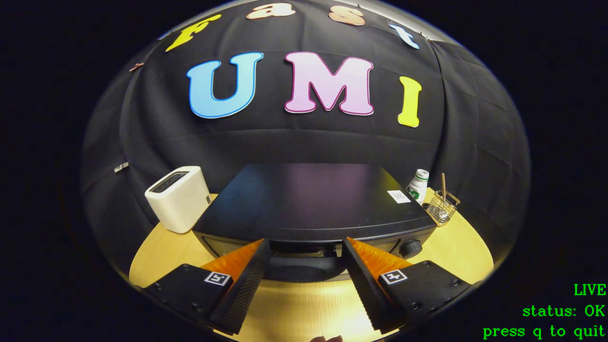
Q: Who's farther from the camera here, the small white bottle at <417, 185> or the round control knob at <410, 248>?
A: The small white bottle, I'd say.
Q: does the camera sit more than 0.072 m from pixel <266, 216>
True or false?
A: true
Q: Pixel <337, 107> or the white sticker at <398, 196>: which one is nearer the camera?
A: The white sticker at <398, 196> is the nearer one.
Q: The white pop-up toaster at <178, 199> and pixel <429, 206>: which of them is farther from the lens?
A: Pixel <429, 206> is further away.
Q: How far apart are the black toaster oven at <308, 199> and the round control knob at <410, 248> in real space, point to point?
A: roughly 0.17 m
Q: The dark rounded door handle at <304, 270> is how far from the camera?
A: Roughly 0.13 m.
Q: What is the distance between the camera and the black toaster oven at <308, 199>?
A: Roughly 0.21 m.
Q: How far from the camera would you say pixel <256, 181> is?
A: Looks like 0.26 m.
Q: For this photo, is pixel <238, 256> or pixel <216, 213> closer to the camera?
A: Pixel <238, 256> is in front.
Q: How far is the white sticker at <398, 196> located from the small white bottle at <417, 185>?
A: Straight line: 0.19 m.
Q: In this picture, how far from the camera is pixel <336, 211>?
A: Its depth is about 0.19 m.
